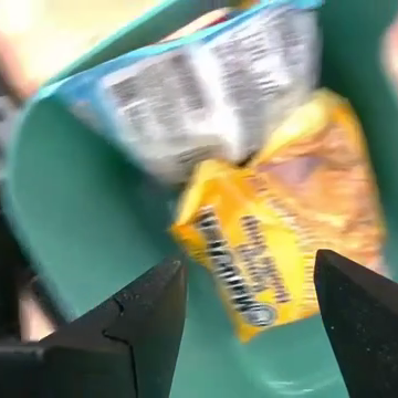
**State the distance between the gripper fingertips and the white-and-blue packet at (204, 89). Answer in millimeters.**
About 80 mm straight-line.

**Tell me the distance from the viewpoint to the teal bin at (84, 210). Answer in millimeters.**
Maybe 195 mm.

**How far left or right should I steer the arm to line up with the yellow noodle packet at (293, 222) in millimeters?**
Roughly 34 mm to the right for the yellow noodle packet at (293, 222).

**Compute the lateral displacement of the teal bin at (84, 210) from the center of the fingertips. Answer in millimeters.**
Estimate: 83 mm to the left.

